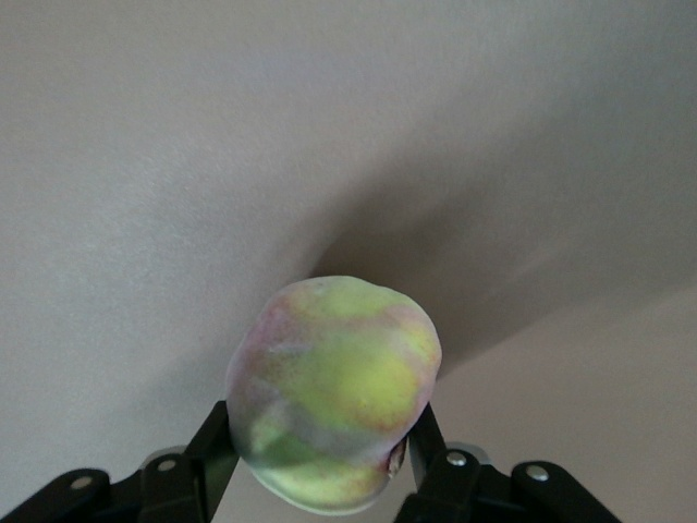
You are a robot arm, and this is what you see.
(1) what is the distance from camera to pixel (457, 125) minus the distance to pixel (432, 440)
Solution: 23mm
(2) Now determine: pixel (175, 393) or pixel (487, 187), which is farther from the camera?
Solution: Pixel (175, 393)
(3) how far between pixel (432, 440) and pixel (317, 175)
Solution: 99mm
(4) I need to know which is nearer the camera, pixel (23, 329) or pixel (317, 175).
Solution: Pixel (317, 175)
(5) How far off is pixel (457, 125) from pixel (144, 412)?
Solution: 199mm
